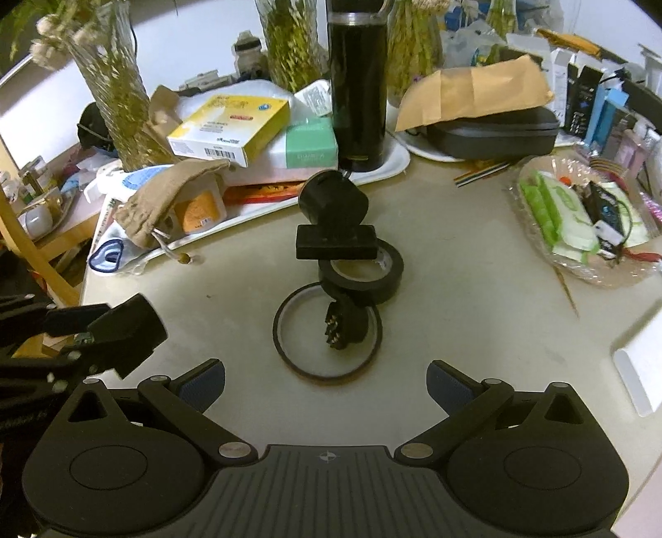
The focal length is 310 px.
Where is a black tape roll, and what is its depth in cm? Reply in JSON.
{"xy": [366, 292], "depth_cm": 24.0}
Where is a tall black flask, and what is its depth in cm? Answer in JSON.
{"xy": [357, 23], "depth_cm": 21.9}
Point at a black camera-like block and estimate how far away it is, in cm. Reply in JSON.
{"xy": [334, 206], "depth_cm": 27.0}
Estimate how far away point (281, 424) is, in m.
0.211
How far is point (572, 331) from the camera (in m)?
0.223
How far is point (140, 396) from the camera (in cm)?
7.4
